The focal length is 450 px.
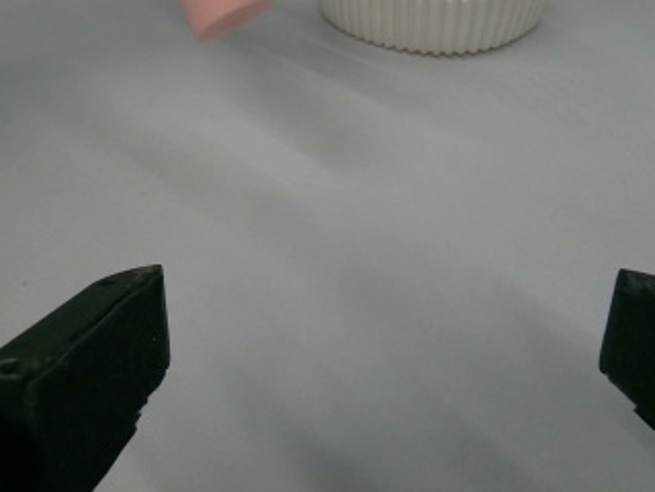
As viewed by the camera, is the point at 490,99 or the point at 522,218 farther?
the point at 490,99

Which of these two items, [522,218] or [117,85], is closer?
[522,218]

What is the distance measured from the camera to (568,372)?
0.130m

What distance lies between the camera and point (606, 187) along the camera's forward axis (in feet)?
0.574

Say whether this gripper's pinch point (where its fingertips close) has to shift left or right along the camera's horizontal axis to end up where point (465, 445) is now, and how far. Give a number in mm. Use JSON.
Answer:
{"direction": "right", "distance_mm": 26}

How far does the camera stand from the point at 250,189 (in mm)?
195

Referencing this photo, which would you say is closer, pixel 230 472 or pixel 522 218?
pixel 230 472

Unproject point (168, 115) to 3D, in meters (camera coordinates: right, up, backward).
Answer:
(-0.084, 0.069, -0.239)

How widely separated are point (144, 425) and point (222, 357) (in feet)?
0.096

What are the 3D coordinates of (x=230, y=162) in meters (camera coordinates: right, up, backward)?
(-0.045, 0.039, -0.209)

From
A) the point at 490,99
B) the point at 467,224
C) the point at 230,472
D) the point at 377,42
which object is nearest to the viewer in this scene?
the point at 230,472

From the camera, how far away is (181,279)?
0.550 ft

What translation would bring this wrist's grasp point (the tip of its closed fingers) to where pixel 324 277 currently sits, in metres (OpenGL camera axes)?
(-0.013, -0.005, -0.049)

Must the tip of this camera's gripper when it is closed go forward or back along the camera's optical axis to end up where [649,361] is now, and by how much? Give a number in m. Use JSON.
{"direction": "back", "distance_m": 0.036}

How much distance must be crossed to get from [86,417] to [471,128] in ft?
0.634

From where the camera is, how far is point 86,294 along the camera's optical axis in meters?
0.076

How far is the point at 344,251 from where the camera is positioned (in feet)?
0.551

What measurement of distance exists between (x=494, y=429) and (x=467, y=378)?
0.016 metres

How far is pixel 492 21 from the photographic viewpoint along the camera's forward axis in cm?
23.5

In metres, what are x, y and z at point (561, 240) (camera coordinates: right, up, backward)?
(0.086, 0.002, -0.161)

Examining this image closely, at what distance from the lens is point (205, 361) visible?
0.145 metres

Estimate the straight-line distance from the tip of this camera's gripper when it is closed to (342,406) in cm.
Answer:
4.5

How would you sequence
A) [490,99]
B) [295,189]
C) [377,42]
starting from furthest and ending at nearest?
[377,42] → [490,99] → [295,189]

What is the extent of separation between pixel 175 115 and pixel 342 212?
0.118 meters

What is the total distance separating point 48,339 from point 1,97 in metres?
0.279

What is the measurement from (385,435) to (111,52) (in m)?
0.294

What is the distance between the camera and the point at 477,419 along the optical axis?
4.89 inches
